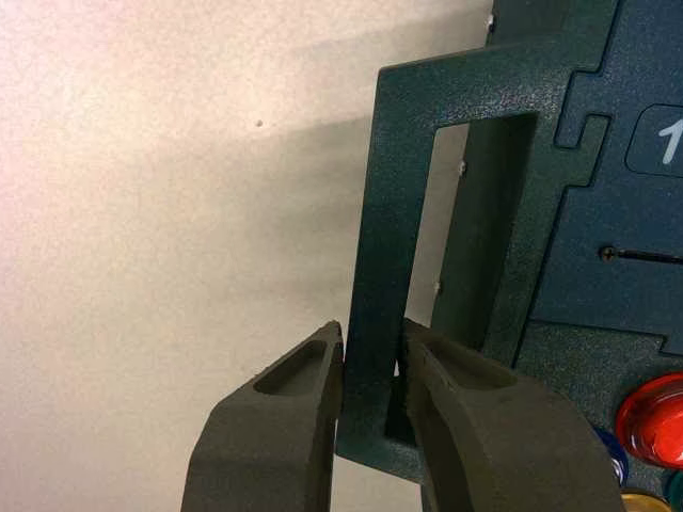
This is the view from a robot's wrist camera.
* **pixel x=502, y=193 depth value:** 126 millimetres
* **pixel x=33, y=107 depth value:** 196 millimetres
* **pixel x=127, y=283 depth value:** 228 millimetres
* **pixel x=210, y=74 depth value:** 185 millimetres
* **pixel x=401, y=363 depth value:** 128 millimetres
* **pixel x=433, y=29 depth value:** 172 millimetres
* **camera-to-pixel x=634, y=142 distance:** 105 millimetres
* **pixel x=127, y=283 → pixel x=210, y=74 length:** 111 millimetres
